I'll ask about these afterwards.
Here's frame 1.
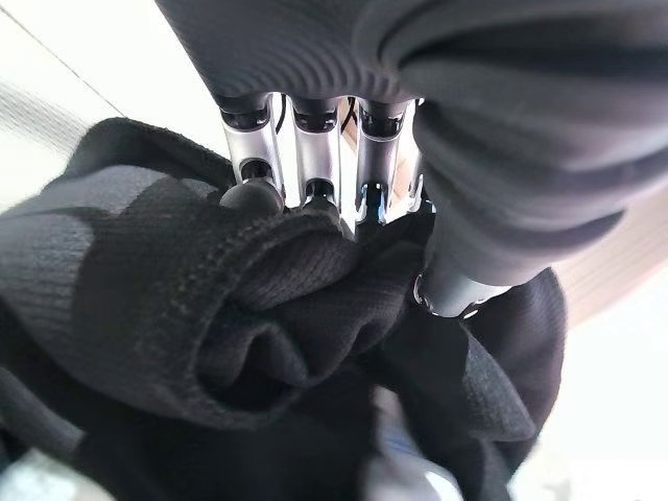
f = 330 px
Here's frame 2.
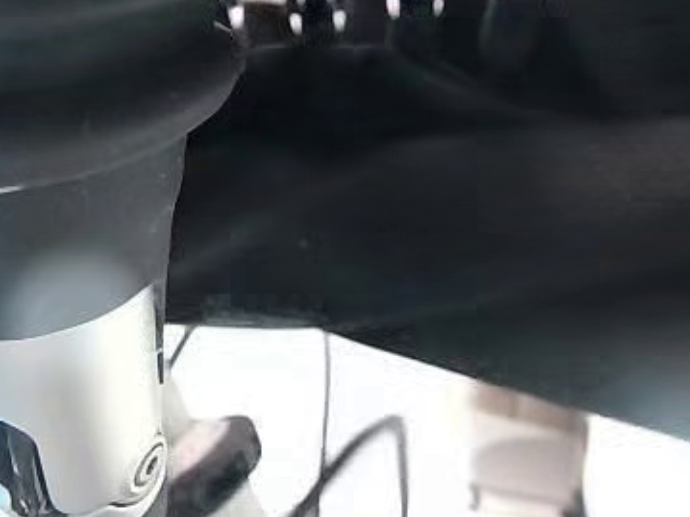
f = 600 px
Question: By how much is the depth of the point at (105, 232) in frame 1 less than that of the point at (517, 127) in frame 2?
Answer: 5.2 centimeters

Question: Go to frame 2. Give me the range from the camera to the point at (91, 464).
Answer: about 9.8 centimeters

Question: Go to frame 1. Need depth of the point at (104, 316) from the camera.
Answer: about 6.9 centimeters

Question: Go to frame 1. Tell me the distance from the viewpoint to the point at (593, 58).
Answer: about 4.0 centimeters

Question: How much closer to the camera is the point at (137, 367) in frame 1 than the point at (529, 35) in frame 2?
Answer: 6.5 centimeters

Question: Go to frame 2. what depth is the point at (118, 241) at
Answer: about 6.9 centimeters

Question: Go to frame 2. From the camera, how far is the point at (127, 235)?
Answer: about 6.9 centimeters

